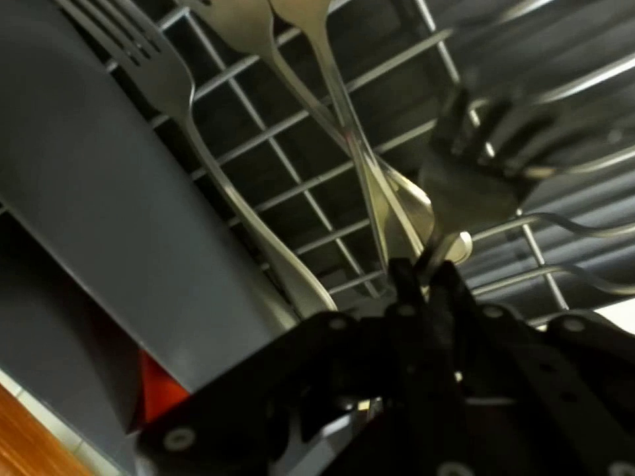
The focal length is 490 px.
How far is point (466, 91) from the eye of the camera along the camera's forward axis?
19.8 cm

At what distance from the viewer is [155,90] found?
22.0 cm

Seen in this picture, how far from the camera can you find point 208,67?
21.8 centimetres

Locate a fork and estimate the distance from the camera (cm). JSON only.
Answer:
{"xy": [245, 30], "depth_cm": 19.9}

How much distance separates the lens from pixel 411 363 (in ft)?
0.319

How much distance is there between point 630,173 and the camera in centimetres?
21.0

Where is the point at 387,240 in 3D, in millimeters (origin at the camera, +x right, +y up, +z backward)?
(29, -1, -204)

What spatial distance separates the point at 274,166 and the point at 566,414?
183 mm

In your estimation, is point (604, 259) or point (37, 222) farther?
point (604, 259)

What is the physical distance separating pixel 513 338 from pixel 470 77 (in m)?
0.130

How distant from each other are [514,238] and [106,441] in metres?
0.200

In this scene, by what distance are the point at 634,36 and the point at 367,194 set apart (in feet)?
0.390

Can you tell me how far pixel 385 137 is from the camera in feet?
0.734

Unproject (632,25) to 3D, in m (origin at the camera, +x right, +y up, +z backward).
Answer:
(0.120, 0.081, -0.182)

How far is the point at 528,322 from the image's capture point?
259mm

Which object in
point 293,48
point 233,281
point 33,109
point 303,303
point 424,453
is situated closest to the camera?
point 424,453

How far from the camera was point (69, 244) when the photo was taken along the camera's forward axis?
0.150 meters

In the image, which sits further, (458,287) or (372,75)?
(372,75)
